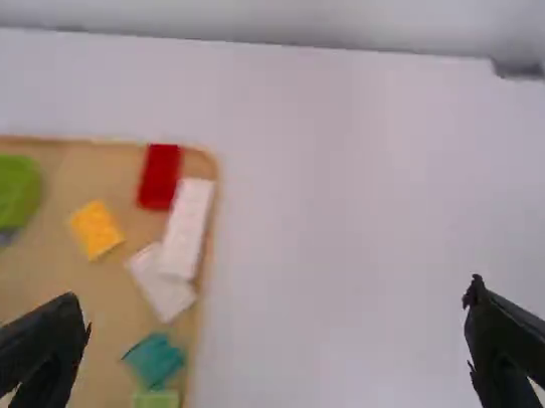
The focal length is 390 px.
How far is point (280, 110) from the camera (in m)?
0.443
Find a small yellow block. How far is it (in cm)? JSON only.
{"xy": [92, 222], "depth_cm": 35.0}
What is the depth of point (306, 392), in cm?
31.0
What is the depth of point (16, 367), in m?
0.071
